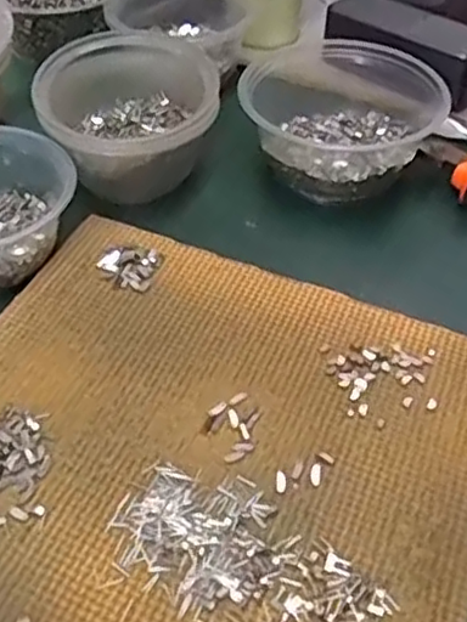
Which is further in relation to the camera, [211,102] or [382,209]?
[382,209]

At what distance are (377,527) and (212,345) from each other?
0.410 feet

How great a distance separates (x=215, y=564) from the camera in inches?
13.13

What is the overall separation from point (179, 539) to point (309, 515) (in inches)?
2.26

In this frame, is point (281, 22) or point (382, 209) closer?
point (382, 209)

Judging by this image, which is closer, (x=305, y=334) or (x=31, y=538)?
(x=31, y=538)

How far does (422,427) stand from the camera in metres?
0.382

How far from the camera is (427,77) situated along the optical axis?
0.512 metres

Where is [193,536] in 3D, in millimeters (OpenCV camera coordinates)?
(-17, 95, 341)

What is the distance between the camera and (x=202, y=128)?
18.54 inches

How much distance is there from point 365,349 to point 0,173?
25.2 centimetres

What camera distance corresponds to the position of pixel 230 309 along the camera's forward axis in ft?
1.421

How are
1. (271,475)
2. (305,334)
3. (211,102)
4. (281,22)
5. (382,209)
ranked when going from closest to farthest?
(271,475), (305,334), (211,102), (382,209), (281,22)

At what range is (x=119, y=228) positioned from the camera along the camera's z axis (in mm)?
476

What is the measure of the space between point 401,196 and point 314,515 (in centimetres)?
25.2

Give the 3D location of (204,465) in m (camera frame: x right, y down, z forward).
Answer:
(-0.013, 0.070, 0.366)

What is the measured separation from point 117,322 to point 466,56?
1.040ft

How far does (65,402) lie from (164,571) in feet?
0.330

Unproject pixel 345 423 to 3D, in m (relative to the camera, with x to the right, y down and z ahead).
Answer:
(0.054, 0.053, 0.382)

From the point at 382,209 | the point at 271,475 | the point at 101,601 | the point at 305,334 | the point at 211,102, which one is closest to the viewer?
the point at 101,601

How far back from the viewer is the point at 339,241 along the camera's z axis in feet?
1.768

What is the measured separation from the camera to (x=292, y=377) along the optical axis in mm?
401

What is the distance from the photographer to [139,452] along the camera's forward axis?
37.3cm
